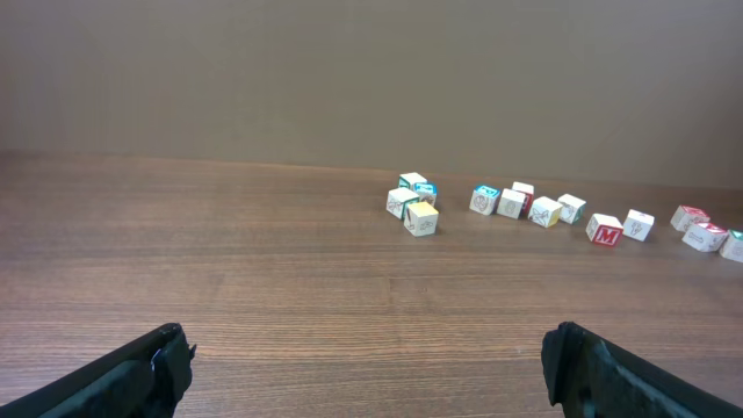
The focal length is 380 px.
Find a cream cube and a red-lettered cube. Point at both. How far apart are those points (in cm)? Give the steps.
Cream cube: pixel (422, 215), depth ≈ 46.1 cm
Red-lettered cube: pixel (605, 228), depth ≈ 48.9 cm
Offset across the image ≈ 24.5 cm
Depth offset = 48.9 - 46.1 = 2.8 cm
Straight-line distance = √(offset across the image² + depth offset²) = √(24.5² + 2.8²) = 24.7 cm
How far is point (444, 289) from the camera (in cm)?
38.8
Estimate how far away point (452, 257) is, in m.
0.442
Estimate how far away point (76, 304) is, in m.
0.320
